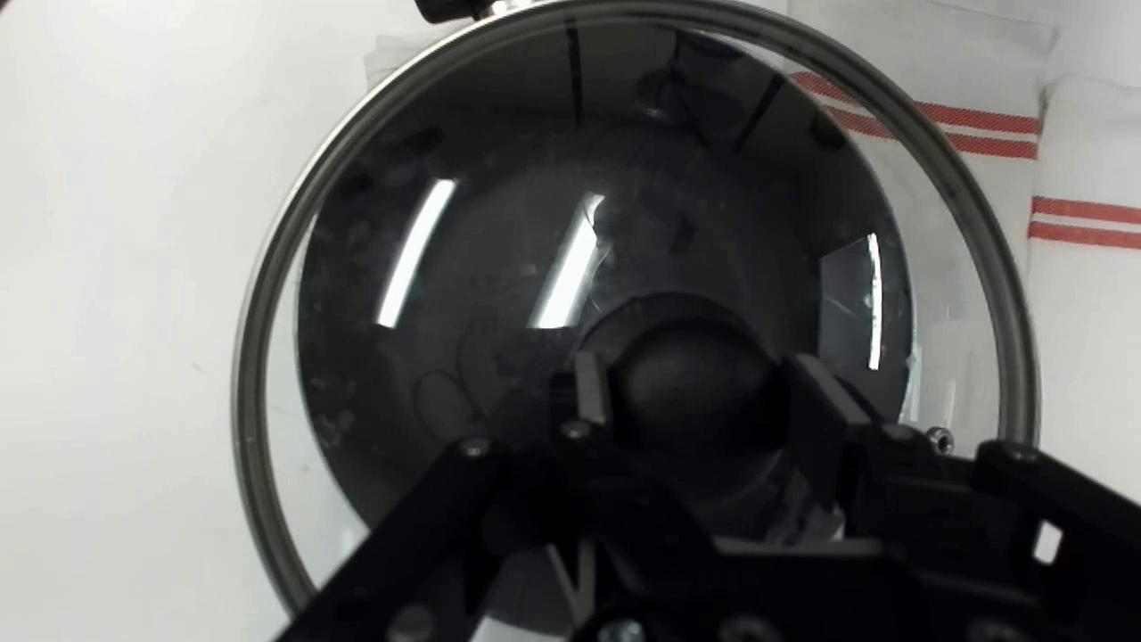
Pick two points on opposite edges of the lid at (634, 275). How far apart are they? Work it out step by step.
Actual size ≈ 23.4 cm
Opposite edges: (242, 330), (996, 225)
Size in pixels = √((996 − 242)² + (330 − 225)²) = 761 px
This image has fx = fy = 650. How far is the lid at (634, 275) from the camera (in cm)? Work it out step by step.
Depth = focal length × actual size ÷ size in pixels = 650 × 23.4 ÷ 761 = 20.0 cm
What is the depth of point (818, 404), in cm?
14.4
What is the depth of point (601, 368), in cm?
15.5
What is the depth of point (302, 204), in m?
0.20
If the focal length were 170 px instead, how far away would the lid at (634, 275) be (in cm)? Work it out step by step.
Depth = focal length × actual size ÷ size in pixels = 170 × 23.4 ÷ 761 = 5.2 cm
